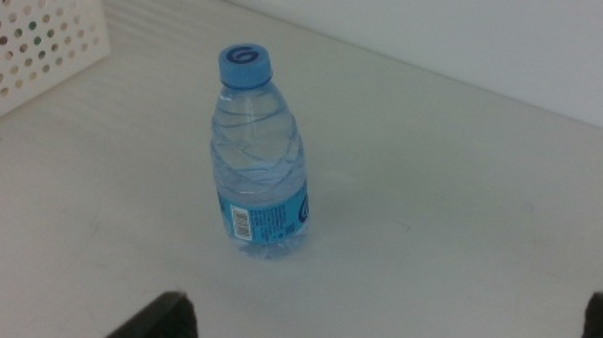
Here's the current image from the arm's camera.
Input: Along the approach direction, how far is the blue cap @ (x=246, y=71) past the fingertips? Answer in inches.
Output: approx. 11.2 inches
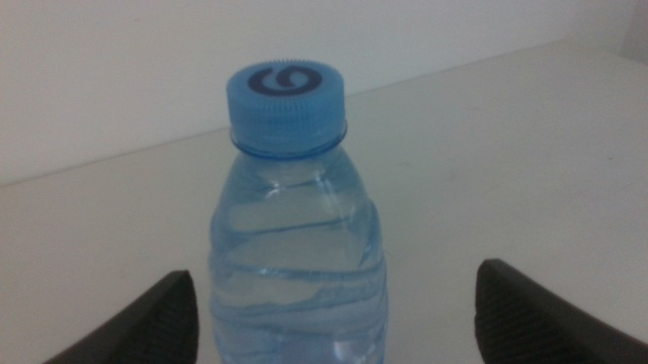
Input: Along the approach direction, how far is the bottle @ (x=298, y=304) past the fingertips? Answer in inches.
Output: approx. 4.9 inches
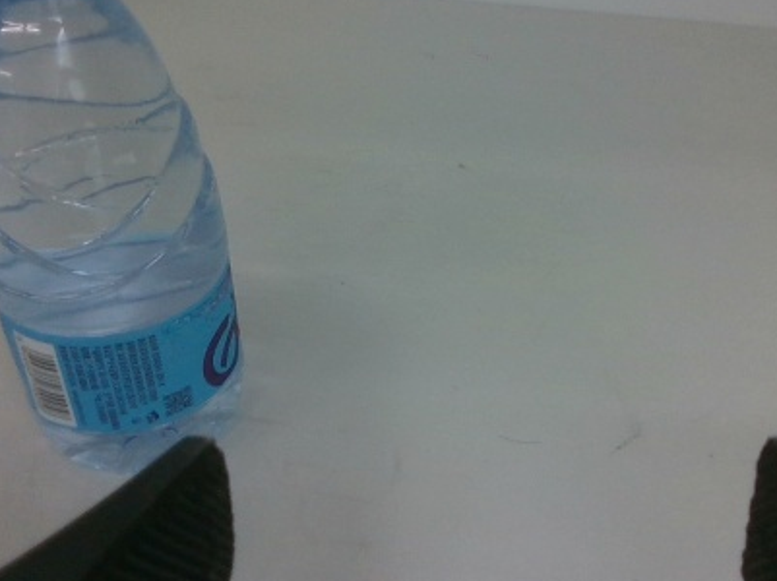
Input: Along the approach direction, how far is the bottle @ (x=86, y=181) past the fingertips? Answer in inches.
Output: approx. 4.2 inches
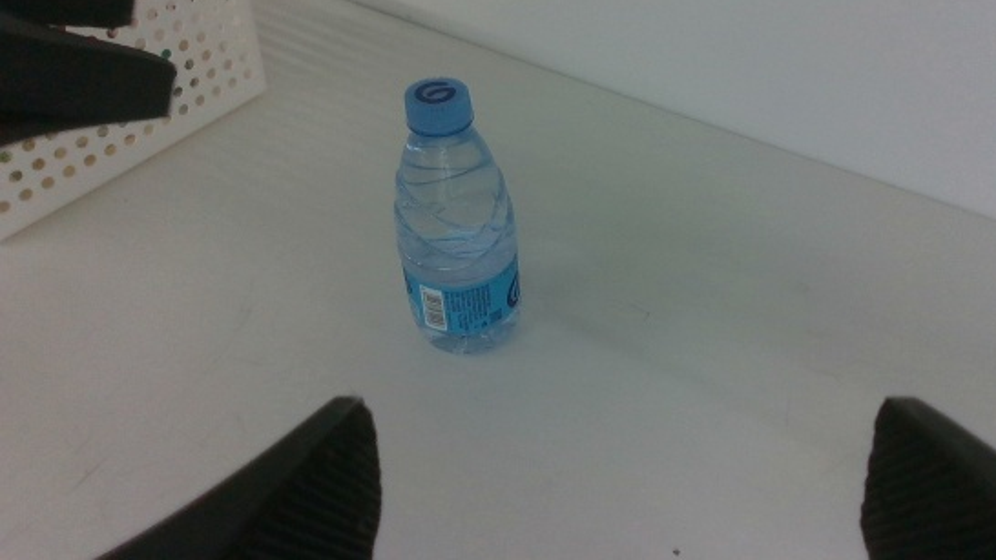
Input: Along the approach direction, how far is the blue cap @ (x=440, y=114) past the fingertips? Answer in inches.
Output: approx. 11.2 inches
